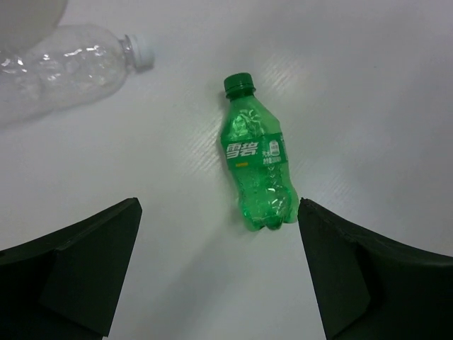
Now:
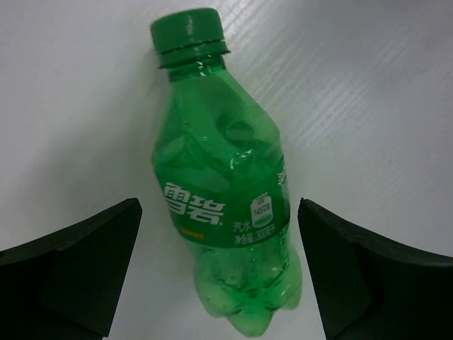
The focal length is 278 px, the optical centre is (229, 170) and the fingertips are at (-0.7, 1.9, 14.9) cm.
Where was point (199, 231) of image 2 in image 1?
[245, 161]
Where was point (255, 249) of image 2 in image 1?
[272, 170]
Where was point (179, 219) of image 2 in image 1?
[234, 160]
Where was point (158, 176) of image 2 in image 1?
[223, 144]
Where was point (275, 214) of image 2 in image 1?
[280, 153]
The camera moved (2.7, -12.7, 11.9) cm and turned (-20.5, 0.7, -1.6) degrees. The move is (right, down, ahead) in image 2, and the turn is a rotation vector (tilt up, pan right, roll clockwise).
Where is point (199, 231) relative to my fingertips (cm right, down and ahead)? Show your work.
In image 1: (245, 161)
Lens distortion: small
Without the rotation = (245, 161) rotated by (20.5, -0.7, 1.6) degrees = (244, 56)
Parallax in y = 56 − 231 = -175 px
Pixels from centre = 56 − 170 = -114 px
Depth = (focal length × move down − pixels from centre × move ahead) ÷ parallax = (278 × (-12.7) − (-114) × 11.9) ÷ (-175) = (-3530.6 − (-1356.6)) ÷ (-175) = -2174 ÷ (-175) = 12.4 cm
Right of the camera = (x − centre x) × depth ÷ focal length = (199 − 229) × 12.4 ÷ 278 = -1.3 cm
Down from the camera = (y − centre y) × depth ÷ focal length = (231 − 170) × 12.4 ÷ 278 = 2.7 cm
Offset = (right, down, depth) − fingertips = (-1.3, 2.7, 12.4) − (-0.7, 1.9, 14.9) = (-0.6, 0.8, -2.5) cm
Between the fingers? maybe
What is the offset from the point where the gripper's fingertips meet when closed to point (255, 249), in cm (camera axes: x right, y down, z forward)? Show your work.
In image 1: (272, 170)
Lens distortion: small
Without the rotation = (272, 170) rotated by (20.5, -0.7, 1.6) degrees = (273, 67)
Parallax in y = 67 − 249 = -182 px
Pixels from centre = 67 − 170 = -103 px
Depth = (focal length × move down − pixels from centre × move ahead) ÷ parallax = (278 × (-12.7) − (-103) × 11.9) ÷ (-182) = (-3530.6 − (-1225.7)) ÷ (-182) = -2304.9 ÷ (-182) = 12.7 cm
Right of the camera = (x − centre x) × depth ÷ focal length = (255 − 229) × 12.7 ÷ 278 = 1.2 cm
Down from the camera = (y − centre y) × depth ÷ focal length = (249 − 170) × 12.7 ÷ 278 = 3.6 cm
Offset = (right, down, depth) − fingertips = (1.2, 3.6, 12.7) − (-0.7, 1.9, 14.9) = (1.9, 1.7, -2.2) cm
Between the fingers? maybe
